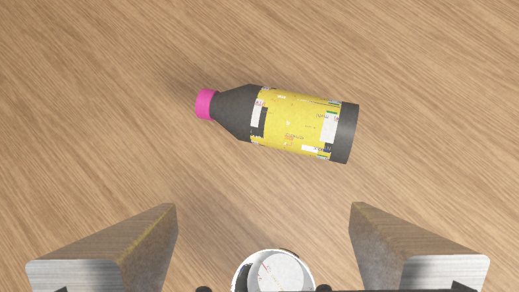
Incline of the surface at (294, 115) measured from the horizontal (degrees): 2
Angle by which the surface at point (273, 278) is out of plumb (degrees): 90
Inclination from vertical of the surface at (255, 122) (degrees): 59
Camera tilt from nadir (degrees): 15
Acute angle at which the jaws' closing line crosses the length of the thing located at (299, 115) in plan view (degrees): 15
